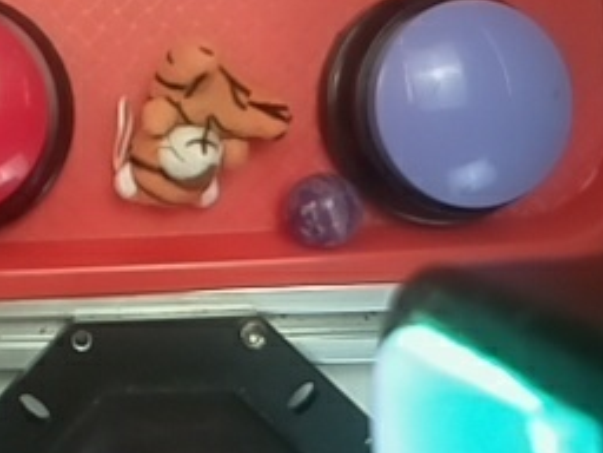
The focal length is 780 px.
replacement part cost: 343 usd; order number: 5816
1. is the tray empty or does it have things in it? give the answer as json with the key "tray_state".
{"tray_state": "has things in it"}
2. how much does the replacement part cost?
the replacement part costs 343 usd.
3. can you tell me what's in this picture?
a red tray holds a small orange plush toy with dark stripes, a purple ball, a blue dome button and part of a red one, with black hardware and a glowing teal object in the foreground.
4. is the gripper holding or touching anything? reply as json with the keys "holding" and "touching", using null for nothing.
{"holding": null, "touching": null}
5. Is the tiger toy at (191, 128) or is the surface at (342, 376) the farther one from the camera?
surface at (342, 376)
